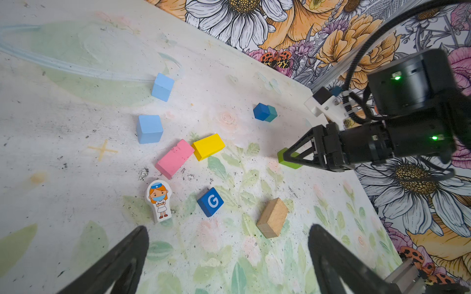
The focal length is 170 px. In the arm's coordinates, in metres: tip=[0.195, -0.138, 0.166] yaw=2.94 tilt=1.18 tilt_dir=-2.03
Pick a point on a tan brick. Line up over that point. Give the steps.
Tan brick: pixel (272, 217)
Where the gripper would land: (161, 257)
Offset right in the image ≈ 0.165 m
Offset up in the image ≈ 0.055 m
Image right, in the arm's axes = (cos(yaw), sin(yaw)) = (cos(2.94), sin(2.94)) = (-0.980, 0.200)
Image up, in the arm's axes = (-sin(yaw), cos(yaw)) = (-0.200, -0.980)
Move = offset right × image right + offset up × image up = 0.165 × (-0.980, 0.200) + 0.055 × (-0.200, -0.980) = (-0.173, -0.021) m
Goal = tip + move = (0.195, -0.138) + (-0.173, -0.021) = (0.022, -0.159) m
Distance to move = √((-0.173)² + (-0.021)²) = 0.174 m
Lined up before the move (within 0.02 m)? 0.174 ≥ 0.02, so no
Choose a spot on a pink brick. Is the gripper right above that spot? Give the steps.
Pink brick: pixel (174, 158)
Where the gripper would land: (161, 257)
Offset right in the image ≈ -0.011 m (measured in the arm's xy plane; from this camera angle, the point appears right of the landing spot)
Offset up in the image ≈ 0.119 m
Image right, in the arm's axes = (cos(yaw), sin(yaw)) = (cos(2.94), sin(2.94)) = (-0.980, 0.200)
Image up, in the arm's axes = (-sin(yaw), cos(yaw)) = (-0.200, -0.980)
Move = offset right × image right + offset up × image up = -0.011 × (-0.980, 0.200) + 0.119 × (-0.200, -0.980) = (-0.013, -0.119) m
Goal = tip + move = (0.195, -0.138) + (-0.013, -0.119) = (0.182, -0.257) m
Distance to move = √((-0.013)² + (-0.119)²) = 0.120 m
Lined up (within 0.02 m)? 0.120 ≥ 0.02, so no
